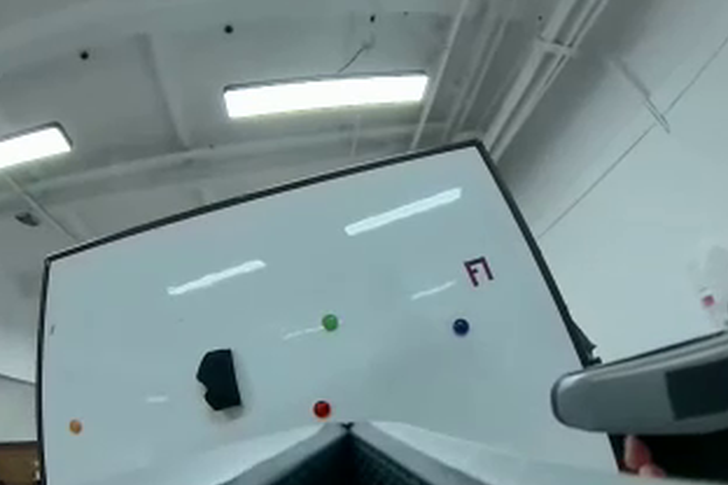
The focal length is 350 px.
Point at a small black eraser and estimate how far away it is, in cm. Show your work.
Pixel: (220, 376)
Edge pixels: (211, 349), (224, 411)
Span in pixels = √((224 - 211)² + (411 - 349)²) = 63 px
True span ≈ 11.7 cm
Depth = focal length × true span / span in pixels = 350 × 11.7 / 63 = 65.0 cm
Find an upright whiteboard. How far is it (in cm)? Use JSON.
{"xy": [278, 318], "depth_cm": 69.0}
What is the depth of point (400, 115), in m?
3.145
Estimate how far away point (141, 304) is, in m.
0.736
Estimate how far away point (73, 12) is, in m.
1.803
